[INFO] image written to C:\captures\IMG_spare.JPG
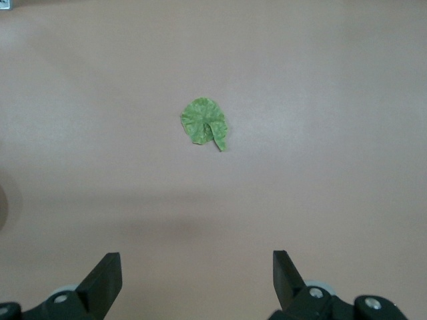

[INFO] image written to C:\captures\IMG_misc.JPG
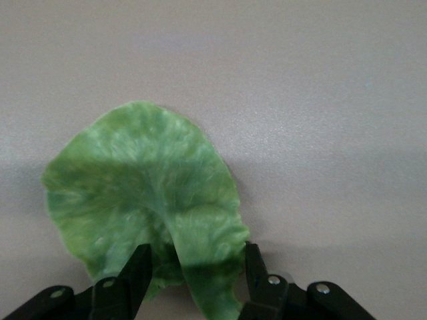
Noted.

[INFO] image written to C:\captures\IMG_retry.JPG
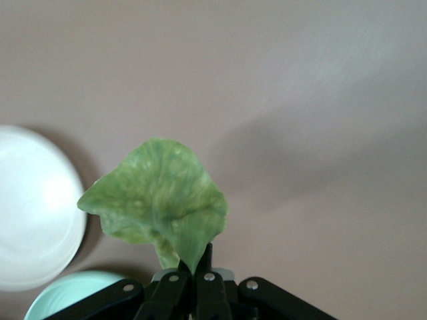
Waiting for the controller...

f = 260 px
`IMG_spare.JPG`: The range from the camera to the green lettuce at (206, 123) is 0.650 meters.
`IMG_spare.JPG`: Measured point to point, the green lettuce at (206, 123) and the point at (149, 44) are 0.245 meters apart.
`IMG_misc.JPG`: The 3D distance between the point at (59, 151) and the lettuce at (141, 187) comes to 0.054 meters.
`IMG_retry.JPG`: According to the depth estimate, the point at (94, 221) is 0.323 meters from the camera.
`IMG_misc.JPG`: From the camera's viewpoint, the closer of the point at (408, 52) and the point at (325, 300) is the point at (325, 300).
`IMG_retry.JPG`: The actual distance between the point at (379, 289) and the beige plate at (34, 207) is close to 0.430 meters.
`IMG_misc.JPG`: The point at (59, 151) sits 0.153 meters from the camera.
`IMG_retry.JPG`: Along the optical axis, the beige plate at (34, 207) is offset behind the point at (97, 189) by 0.181 meters.
